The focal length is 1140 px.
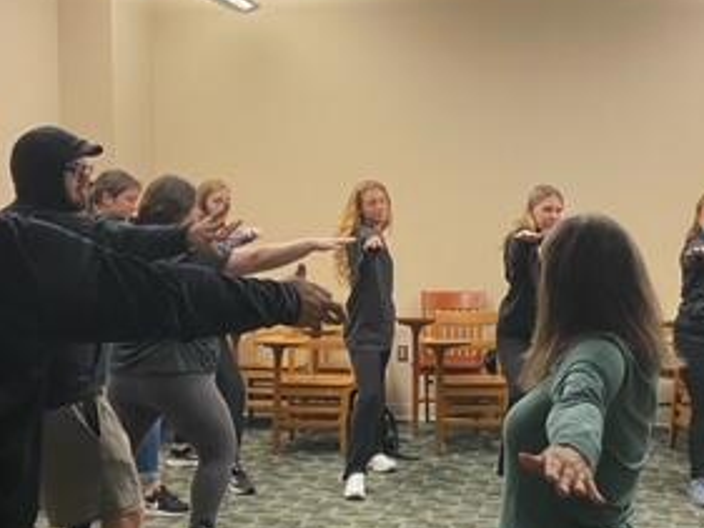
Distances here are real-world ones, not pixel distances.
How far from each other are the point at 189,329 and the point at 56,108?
669 centimetres

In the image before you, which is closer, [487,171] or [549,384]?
[549,384]

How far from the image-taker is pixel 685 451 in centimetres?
683

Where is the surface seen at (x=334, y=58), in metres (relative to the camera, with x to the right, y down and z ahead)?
(-0.11, -1.45, 8.24)

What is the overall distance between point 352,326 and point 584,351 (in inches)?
154

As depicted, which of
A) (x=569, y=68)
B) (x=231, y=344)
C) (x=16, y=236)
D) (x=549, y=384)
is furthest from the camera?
(x=569, y=68)

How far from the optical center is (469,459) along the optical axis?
673cm

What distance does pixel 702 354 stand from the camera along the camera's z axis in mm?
5726

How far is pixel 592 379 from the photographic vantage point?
6.04 feet

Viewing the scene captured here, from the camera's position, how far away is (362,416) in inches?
230

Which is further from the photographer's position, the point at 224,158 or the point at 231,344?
the point at 224,158

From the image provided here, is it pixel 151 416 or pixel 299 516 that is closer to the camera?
pixel 151 416

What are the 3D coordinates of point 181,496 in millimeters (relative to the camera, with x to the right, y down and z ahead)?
(-875, 1209, 5944)

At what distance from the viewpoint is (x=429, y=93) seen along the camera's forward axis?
8143 mm

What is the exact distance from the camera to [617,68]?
7930 millimetres

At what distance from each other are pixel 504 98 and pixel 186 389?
4609mm

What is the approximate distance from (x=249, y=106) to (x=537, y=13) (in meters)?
2.16

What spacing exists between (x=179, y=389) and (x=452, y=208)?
4371 millimetres

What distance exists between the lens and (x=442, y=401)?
22.9 feet

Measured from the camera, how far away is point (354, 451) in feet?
19.3

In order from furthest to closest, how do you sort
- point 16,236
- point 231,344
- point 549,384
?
point 231,344 → point 549,384 → point 16,236

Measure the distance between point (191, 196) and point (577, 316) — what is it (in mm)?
2233

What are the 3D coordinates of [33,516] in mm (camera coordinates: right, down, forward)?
(-457, 367, 1677)
